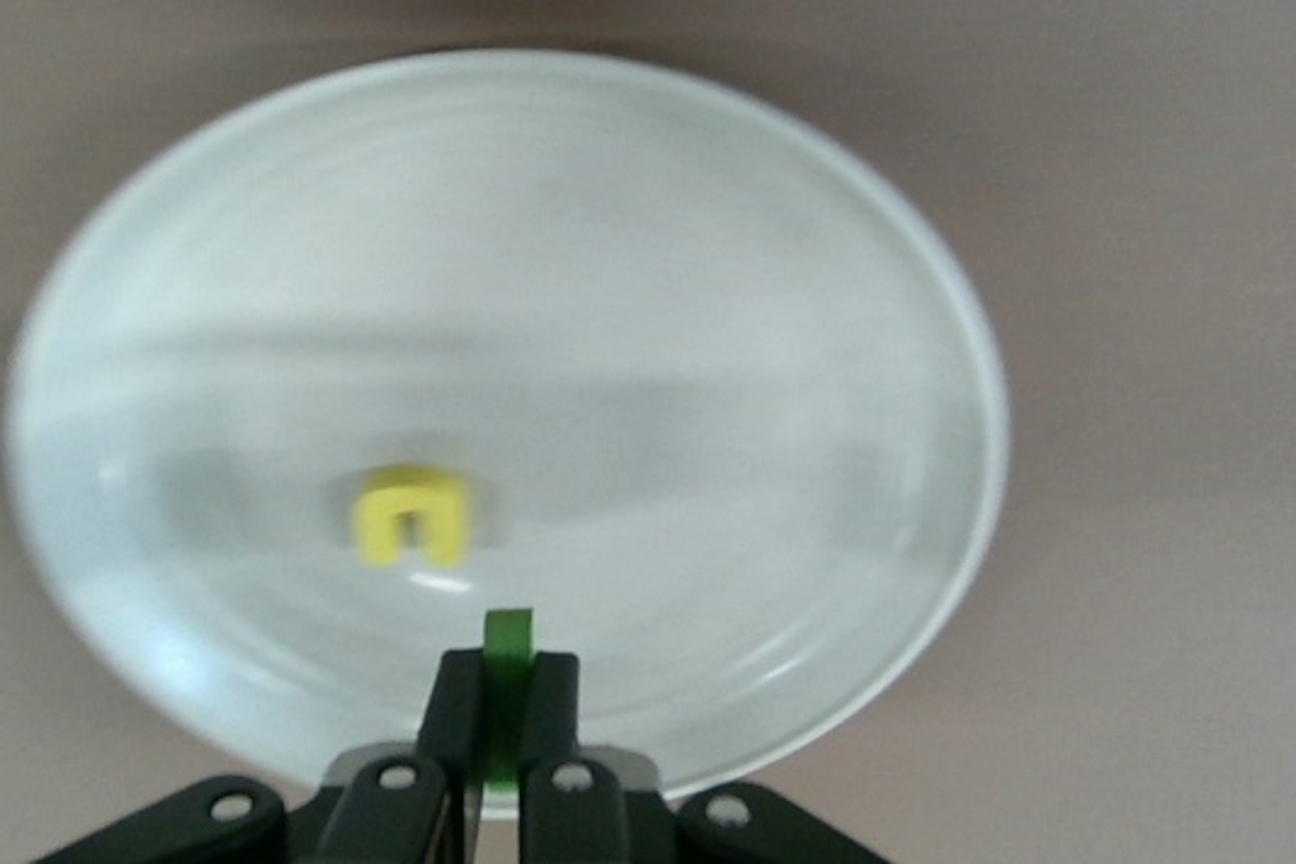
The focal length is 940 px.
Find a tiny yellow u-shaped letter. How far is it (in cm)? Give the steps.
Position in the image: (421, 498)
Endpoints: (353, 514), (469, 514)
Size in the image = 469 - 353 = 116 px
Physical size ≈ 2.6 cm
Distance = focal length * physical size / size in the image = 940 * 2.6 / 116 = 21.1 cm
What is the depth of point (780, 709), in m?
0.234
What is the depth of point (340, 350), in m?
0.192
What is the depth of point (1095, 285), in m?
0.194
